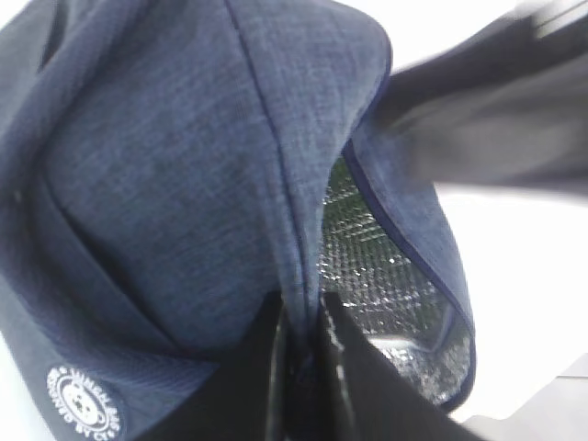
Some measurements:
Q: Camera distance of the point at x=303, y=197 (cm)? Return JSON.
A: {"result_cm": 10}
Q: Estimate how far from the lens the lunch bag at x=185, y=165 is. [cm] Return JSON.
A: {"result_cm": 11}
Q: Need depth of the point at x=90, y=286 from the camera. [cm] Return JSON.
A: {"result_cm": 12}
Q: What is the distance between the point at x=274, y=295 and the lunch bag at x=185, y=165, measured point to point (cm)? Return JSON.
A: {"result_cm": 4}
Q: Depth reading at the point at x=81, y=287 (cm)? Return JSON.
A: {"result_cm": 12}
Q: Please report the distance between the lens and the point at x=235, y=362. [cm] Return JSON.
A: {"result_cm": 8}
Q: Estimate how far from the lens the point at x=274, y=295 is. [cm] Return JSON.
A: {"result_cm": 11}
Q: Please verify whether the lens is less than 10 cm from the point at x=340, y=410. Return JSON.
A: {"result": true}
